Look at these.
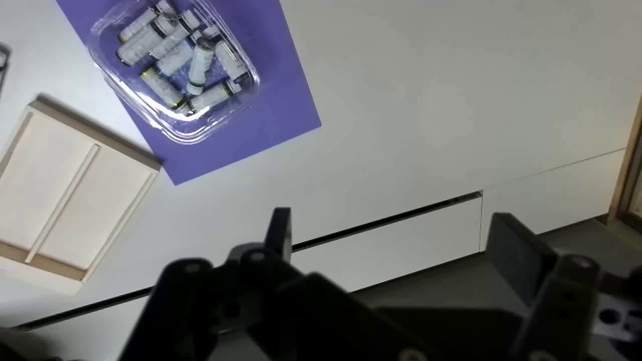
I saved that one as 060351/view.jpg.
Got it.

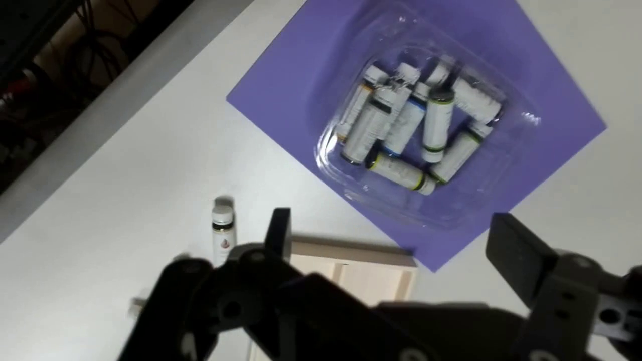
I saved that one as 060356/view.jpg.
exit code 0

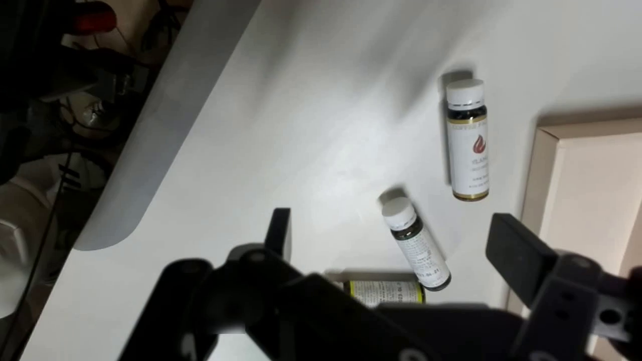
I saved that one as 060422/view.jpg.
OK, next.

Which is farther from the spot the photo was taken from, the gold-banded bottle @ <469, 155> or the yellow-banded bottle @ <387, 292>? I'd go with the yellow-banded bottle.
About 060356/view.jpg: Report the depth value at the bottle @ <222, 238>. Looks like 405 millimeters.
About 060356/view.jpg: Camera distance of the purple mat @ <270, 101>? Its depth is about 373 millimeters.
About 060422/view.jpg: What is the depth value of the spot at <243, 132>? Roughly 250 millimeters.
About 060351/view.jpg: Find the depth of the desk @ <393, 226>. The depth is 767 millimeters.
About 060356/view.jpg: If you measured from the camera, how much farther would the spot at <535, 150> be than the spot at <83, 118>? 65 millimeters.
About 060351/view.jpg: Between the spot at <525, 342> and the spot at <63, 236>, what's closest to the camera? Pretty sure it's the spot at <525, 342>.
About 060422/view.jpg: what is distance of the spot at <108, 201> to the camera The spot at <108, 201> sits about 271 millimeters away.
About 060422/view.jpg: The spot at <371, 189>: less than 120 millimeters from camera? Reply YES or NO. NO
